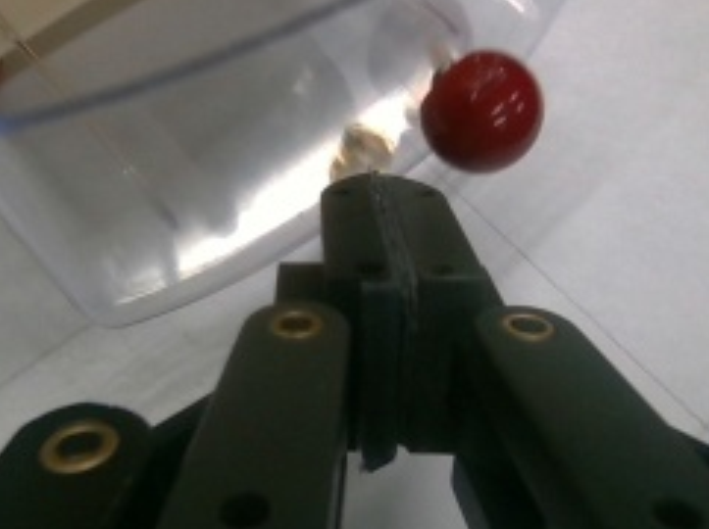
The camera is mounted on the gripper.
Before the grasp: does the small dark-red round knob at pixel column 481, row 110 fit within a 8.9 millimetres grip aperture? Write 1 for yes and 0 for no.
0
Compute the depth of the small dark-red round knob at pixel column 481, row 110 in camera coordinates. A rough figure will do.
Close to 0.11 metres.
